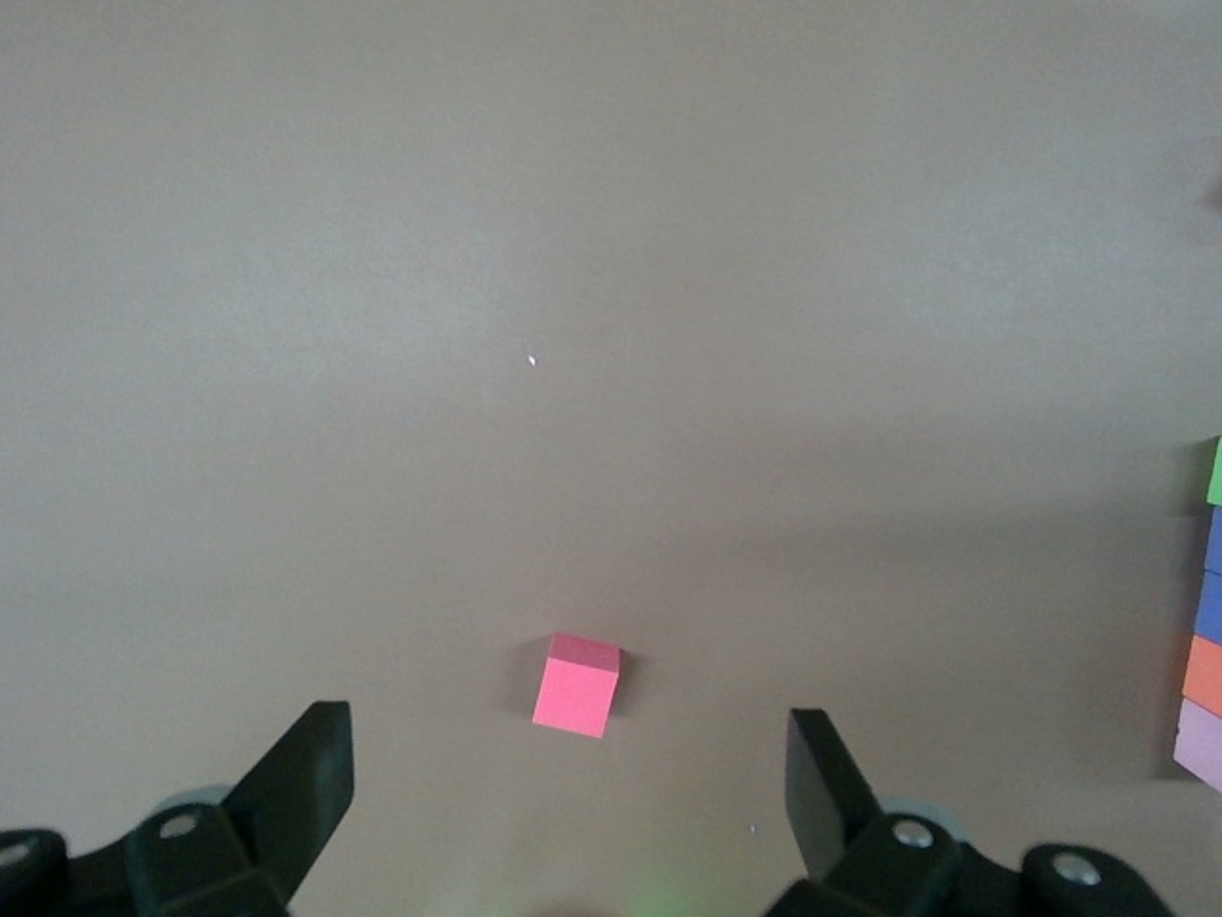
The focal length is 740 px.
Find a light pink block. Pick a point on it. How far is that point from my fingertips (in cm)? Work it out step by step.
Where the fingertips would meet: at (570, 746), depth ≈ 16.4 cm
Light pink block: at (583, 667), depth ≈ 61.5 cm
Ahead = object depth - fingertip depth = 61.5 - 16.4 = 45.1 cm
Right of the fingertips ≈ -1.8 cm
Down from the fingertips ≈ 10.5 cm
Distance = √(ahead² + right² + down²) = √(45.1² + (-1.8)² + 10.5²) = 46.3 cm
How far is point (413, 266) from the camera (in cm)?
61.6
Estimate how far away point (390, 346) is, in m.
0.626
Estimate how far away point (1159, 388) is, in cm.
63.6
